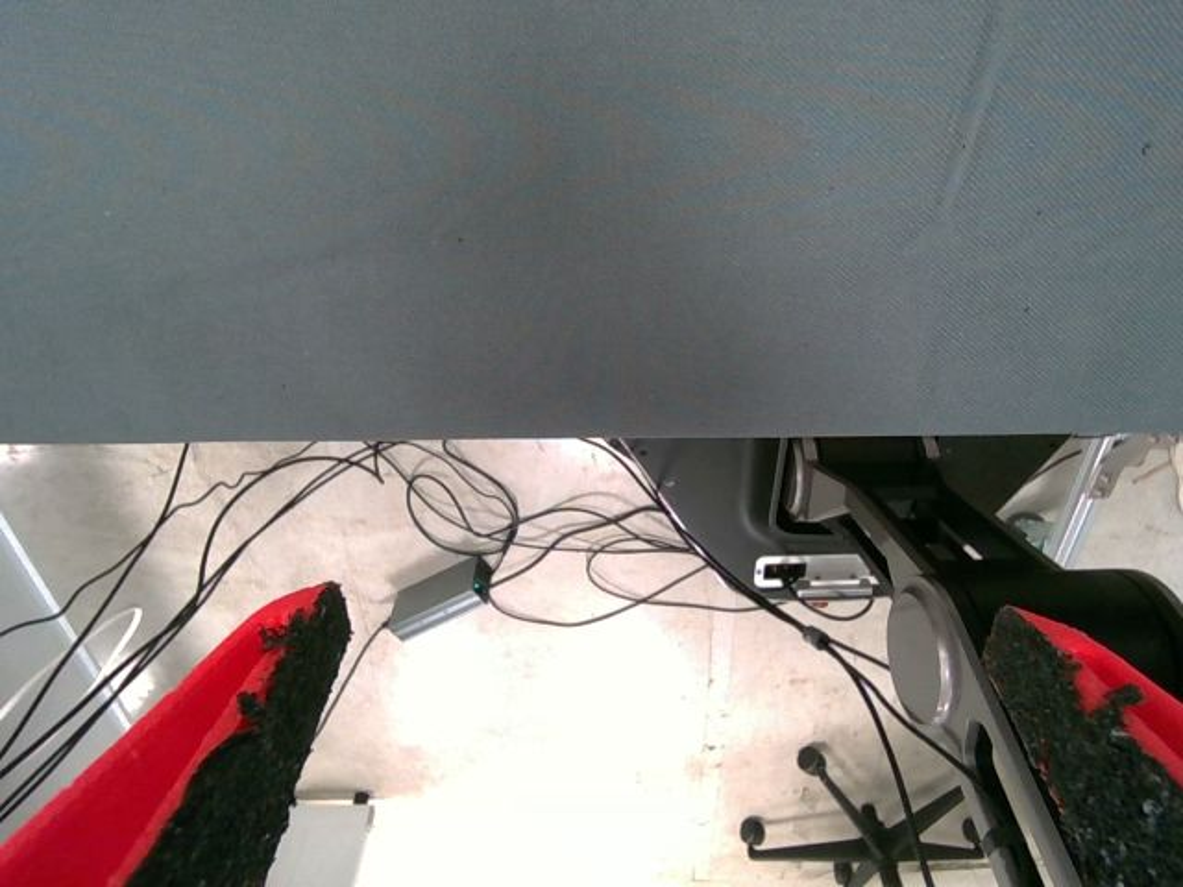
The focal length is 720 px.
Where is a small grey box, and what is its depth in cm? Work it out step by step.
Pixel: (457, 590)
Edges: (389, 621), (491, 573)
Apparent span = √((491 - 389)² + (621 - 573)²) = 113 px
Physical span ≈ 22.9 cm
Depth = focal length × physical span / apparent span = 720 × 22.9 / 113 = 145.9 cm
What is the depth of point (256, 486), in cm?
130.9
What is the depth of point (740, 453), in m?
0.91
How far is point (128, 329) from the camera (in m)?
0.20
